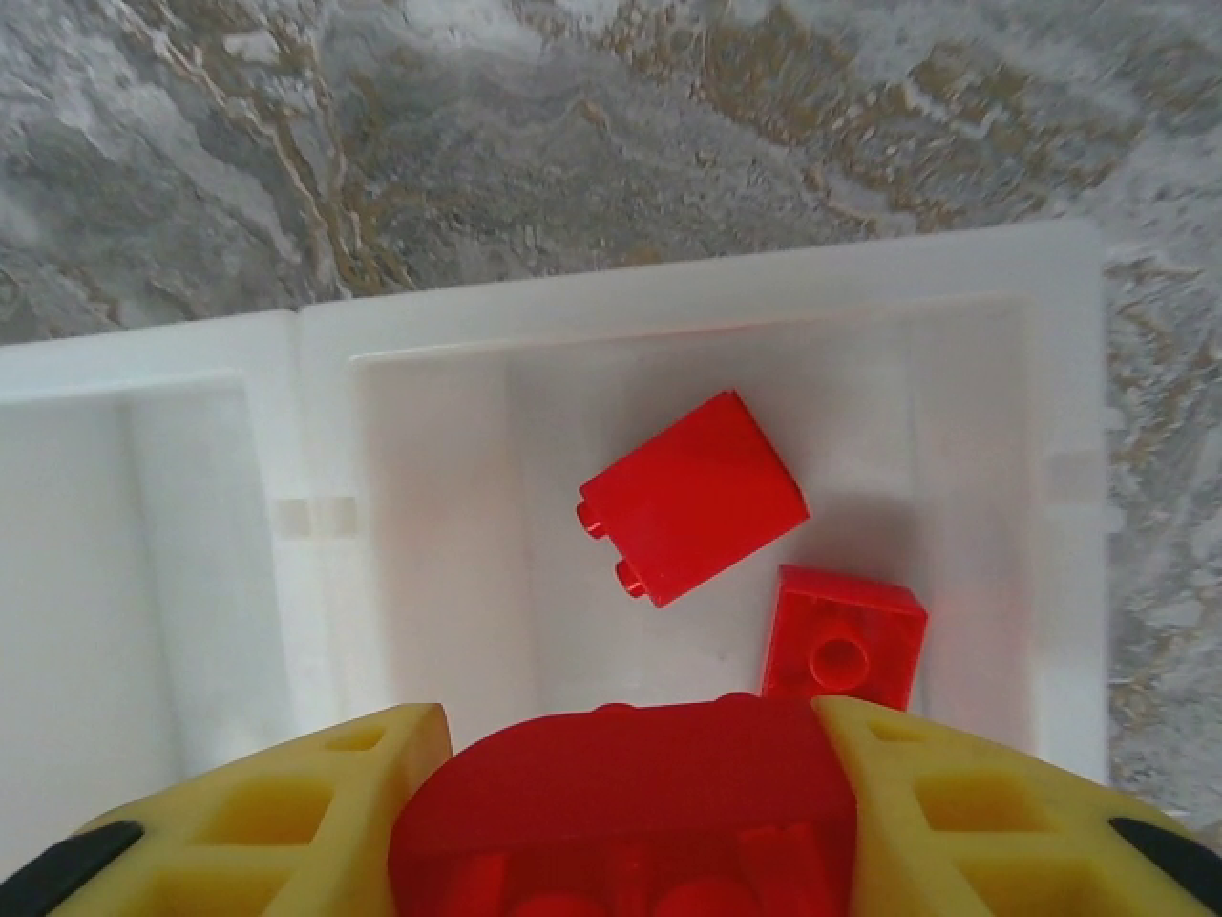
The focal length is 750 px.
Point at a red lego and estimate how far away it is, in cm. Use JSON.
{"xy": [694, 501], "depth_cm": 15.7}
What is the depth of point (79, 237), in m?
0.219
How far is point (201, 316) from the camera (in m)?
0.213
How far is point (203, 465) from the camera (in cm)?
21.6
